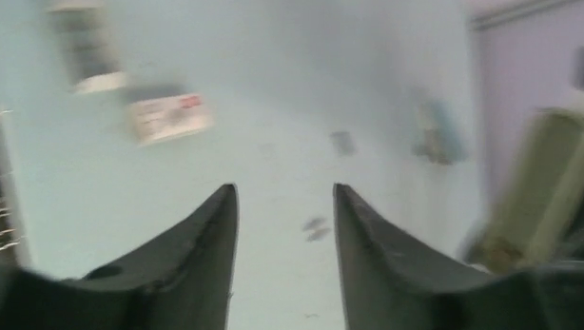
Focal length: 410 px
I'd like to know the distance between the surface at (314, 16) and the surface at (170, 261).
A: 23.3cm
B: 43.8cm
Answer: B
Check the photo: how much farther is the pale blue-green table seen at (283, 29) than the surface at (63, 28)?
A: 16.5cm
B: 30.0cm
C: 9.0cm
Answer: A
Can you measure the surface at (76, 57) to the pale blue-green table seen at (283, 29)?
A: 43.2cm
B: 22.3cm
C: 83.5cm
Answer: B
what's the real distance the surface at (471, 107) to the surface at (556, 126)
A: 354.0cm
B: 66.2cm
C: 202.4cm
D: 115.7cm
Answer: B
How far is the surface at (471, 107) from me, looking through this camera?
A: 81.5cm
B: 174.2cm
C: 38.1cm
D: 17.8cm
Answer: A
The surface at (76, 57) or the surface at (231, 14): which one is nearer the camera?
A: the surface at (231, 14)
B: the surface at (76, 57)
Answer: B
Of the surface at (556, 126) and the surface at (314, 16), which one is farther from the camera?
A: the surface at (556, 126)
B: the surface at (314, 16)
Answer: B
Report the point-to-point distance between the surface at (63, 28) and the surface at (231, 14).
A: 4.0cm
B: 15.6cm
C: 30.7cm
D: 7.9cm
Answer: B
